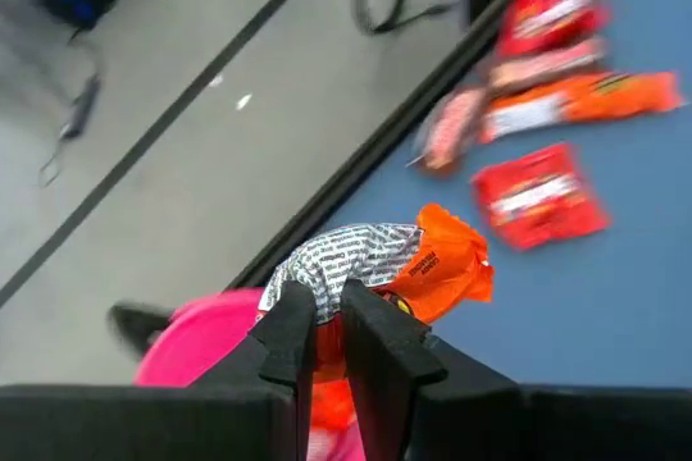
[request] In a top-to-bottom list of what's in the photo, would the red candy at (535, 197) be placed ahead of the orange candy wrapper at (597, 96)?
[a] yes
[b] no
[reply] b
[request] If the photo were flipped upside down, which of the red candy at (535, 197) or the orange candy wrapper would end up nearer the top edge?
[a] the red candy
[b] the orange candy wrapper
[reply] a
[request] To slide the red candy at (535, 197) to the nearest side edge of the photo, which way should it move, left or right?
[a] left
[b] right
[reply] b
